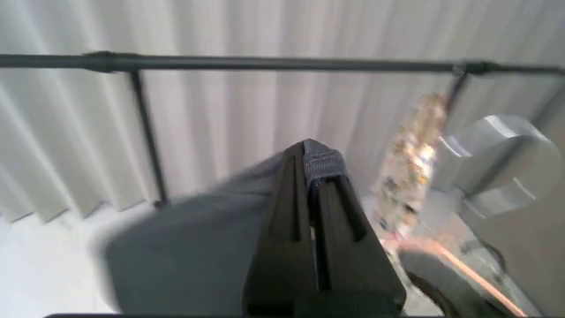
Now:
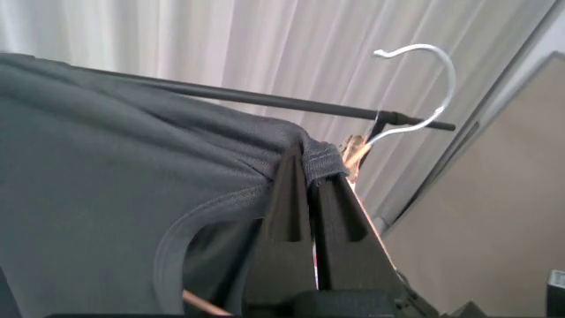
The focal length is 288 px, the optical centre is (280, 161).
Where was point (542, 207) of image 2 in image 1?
out of view
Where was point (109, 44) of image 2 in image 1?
[170, 36]
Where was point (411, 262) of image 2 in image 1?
[503, 233]
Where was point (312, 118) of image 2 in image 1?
[377, 83]
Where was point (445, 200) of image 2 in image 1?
[545, 159]
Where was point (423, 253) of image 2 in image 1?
[518, 223]
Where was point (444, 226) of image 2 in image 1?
[545, 190]
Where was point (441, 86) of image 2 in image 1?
[537, 22]
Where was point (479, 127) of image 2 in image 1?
out of view
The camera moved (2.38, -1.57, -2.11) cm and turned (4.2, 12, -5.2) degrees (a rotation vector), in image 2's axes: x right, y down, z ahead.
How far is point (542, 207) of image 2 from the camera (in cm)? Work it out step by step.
In image 1: out of view, so can't triangulate
Estimated depth ≈ 118.9 cm
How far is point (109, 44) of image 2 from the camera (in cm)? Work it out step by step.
In image 1: (170, 36)
Lens distortion: small
Without the rotation = (170, 36) rotated by (-4.2, -12, 5.2) degrees = (111, 36)
Parallax in y = 36 − 44 = -8 px, too small to triangulate
Estimated depth ≈ 95.5 cm
